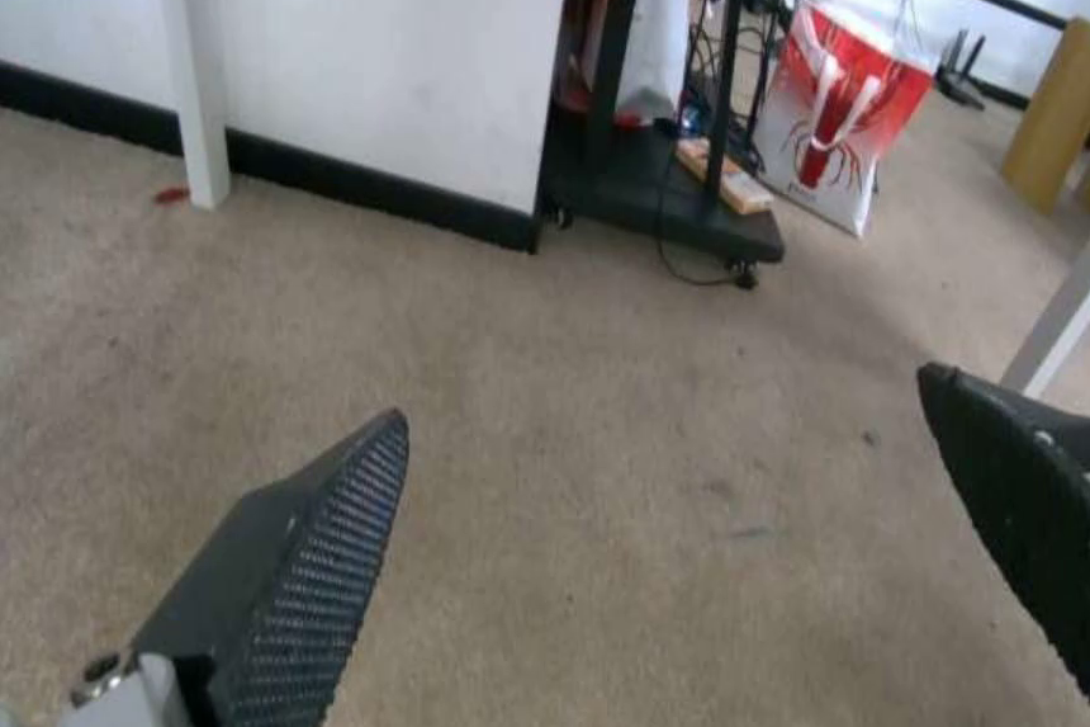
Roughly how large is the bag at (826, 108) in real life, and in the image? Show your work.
Actual span ≈ 25.6 cm
Edge pixels: (771, 83), (892, 139)
Span in the image = √((892 - 771)² + (139 - 83)²) = 133 px
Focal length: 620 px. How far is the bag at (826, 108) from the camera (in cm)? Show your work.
Distance = focal length × actual span / span in the image = 620 × 25.6 / 133 = 119.3 cm
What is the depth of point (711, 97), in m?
1.396
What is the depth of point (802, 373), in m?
0.927
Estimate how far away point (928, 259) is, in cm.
135.6
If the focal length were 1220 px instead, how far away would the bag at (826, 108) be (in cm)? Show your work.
Distance = focal length × actual span / span in the image = 1220 × 25.6 / 133 = 234.8 cm
